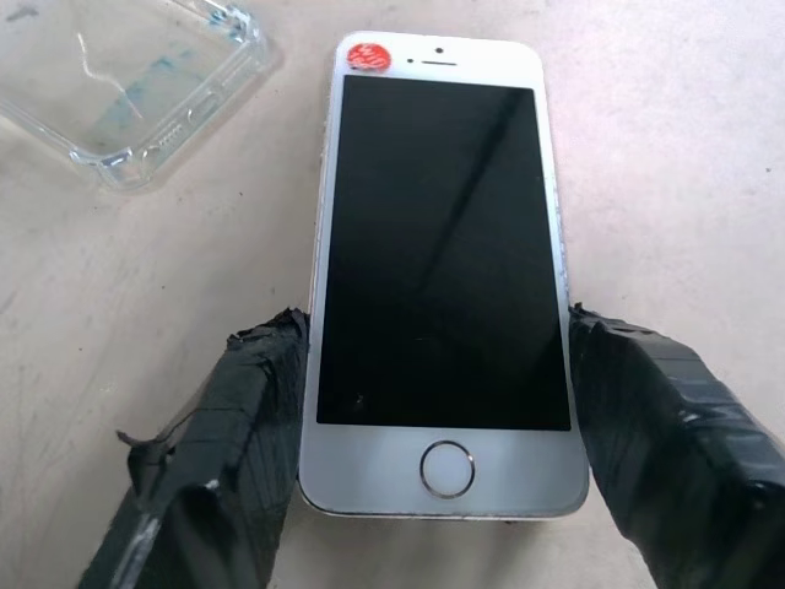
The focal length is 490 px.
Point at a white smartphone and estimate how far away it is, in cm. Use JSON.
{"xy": [439, 408], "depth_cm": 9.3}
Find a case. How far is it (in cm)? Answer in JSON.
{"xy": [113, 80], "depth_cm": 13.1}
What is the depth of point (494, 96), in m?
0.128
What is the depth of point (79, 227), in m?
0.117
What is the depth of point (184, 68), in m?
0.133
